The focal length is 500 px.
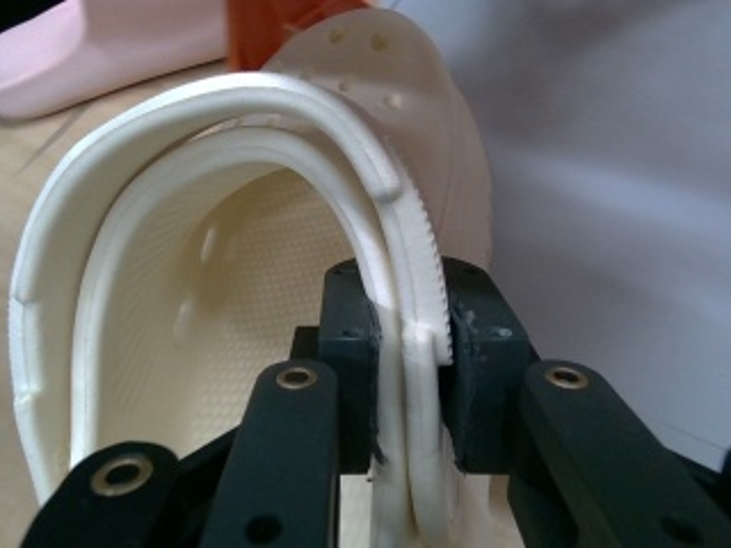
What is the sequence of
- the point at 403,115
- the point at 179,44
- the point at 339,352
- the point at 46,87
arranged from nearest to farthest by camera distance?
1. the point at 339,352
2. the point at 403,115
3. the point at 179,44
4. the point at 46,87

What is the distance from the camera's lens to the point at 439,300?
0.272 ft

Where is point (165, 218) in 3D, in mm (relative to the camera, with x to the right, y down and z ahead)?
(-47, -13, 116)

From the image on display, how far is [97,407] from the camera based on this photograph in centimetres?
12.0

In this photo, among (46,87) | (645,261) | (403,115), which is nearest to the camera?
(403,115)

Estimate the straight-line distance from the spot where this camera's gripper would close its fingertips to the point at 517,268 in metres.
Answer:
0.097

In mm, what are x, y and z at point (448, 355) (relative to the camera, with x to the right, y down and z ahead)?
(14, 13, 83)

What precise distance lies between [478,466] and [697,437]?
11.4cm

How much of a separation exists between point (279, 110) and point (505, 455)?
68 mm

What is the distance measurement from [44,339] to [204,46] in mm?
258

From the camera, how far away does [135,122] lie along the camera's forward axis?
0.088 metres

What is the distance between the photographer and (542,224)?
20.1cm

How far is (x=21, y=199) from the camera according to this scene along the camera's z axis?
30.7cm

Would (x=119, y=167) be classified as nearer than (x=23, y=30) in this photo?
Yes

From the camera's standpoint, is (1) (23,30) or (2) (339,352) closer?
(2) (339,352)

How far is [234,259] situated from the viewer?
165 mm

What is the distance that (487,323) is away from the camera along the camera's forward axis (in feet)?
0.259

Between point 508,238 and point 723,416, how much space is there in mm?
93

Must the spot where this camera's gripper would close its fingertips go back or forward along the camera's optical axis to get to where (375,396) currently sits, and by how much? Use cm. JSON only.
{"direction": "back", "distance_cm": 3.1}

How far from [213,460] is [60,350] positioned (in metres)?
0.068

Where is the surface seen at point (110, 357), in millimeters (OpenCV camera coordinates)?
(-63, 21, 122)

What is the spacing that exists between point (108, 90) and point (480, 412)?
0.351 meters

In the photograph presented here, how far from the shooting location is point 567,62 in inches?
9.49

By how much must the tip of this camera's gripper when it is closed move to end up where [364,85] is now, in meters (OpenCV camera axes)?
(-0.008, -0.061, 0.031)

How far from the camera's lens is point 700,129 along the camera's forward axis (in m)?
0.204

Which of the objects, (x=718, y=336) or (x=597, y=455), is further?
(x=718, y=336)

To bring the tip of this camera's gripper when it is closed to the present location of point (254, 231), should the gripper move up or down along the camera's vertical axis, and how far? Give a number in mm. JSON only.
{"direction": "up", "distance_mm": 20}
